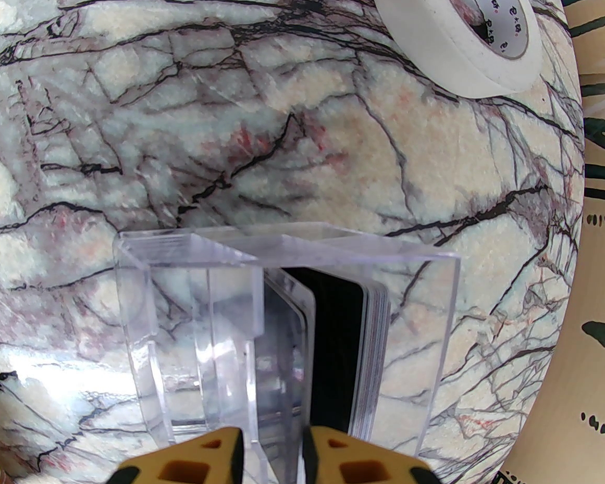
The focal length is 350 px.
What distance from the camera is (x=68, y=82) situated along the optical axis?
0.109m

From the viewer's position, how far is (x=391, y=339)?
0.612 ft

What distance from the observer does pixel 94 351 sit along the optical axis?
0.133 metres

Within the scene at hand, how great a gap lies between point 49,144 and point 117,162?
0.111ft

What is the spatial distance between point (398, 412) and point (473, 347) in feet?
0.232

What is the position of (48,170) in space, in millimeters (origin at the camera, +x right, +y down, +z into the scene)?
(-105, -30, 114)

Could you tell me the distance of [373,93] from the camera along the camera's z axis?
157mm

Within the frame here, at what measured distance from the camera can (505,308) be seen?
0.732 feet

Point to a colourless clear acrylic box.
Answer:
(184, 308)

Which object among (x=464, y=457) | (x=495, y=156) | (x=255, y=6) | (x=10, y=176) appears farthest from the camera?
(x=464, y=457)

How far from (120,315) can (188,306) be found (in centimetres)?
3.1

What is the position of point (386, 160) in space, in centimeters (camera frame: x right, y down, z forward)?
(4.2, -4.0, 16.6)

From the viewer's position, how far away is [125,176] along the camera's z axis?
127mm

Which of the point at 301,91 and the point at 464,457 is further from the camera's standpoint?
the point at 464,457

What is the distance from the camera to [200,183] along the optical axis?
0.138m

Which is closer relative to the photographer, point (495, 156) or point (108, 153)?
point (108, 153)

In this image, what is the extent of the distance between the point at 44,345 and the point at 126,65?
0.133 meters

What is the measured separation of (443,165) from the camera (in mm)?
179

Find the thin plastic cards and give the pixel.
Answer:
(341, 345)
